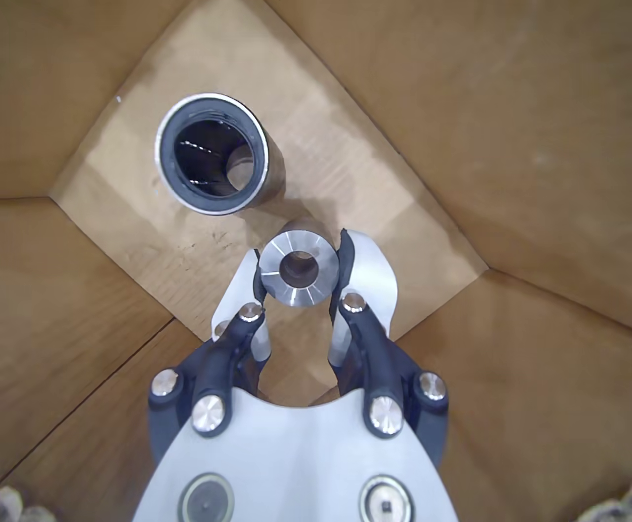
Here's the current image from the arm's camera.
Operator: Please tell me the depth of the small steel bushing at (277, 284) as seen from the camera. Report lengths in cm.
Robot: 10.5
Operator: How long would a straight line from pixel (260, 169) to pixel (173, 124) be, in cm?
Robot: 4.2
Operator: Camera-to-pixel (223, 339) range, in cm?
Robot: 8.2
Operator: Depth check: which is nearer the camera, pixel (148, 174) or pixel (469, 55)?
Robot: pixel (469, 55)
Operator: At what distance from the camera does pixel (296, 104) appear, in cm?
Robot: 15.6
Operator: How far back from the lens is pixel (78, 116), in cm?
Robot: 14.6
Operator: At what distance from the camera does pixel (173, 124) appear, in cm?
Robot: 9.8
